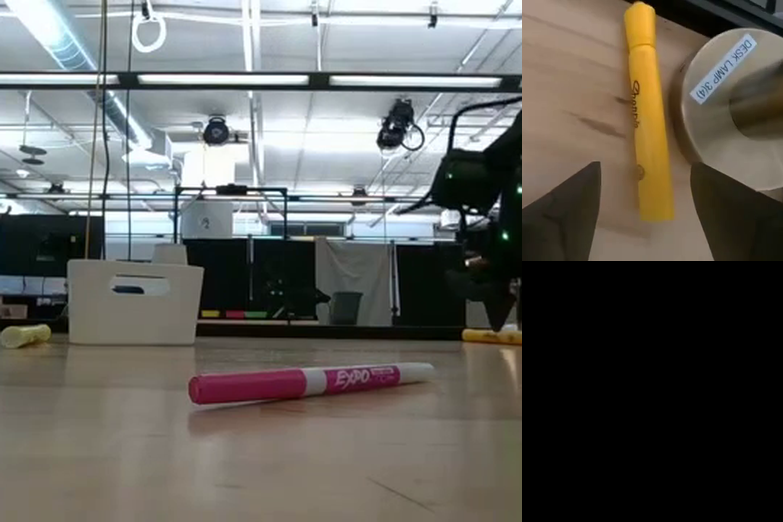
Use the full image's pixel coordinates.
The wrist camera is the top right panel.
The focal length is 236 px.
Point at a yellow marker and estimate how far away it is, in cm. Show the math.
Position in the image: (646, 108)
Endpoints: (633, 112), (664, 109)
Apparent size = √((664 - 633)² + (112 - 109)²) = 31 px
Actual size ≈ 1.7 cm
Depth = focal length · actual size / apparent size = 236 · 1.7 / 31 = 12.9 cm
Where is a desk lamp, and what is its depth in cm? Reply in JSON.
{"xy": [744, 102], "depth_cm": 12.9}
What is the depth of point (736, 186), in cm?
7.9
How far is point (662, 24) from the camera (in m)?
0.16
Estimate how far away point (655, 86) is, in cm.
13.2
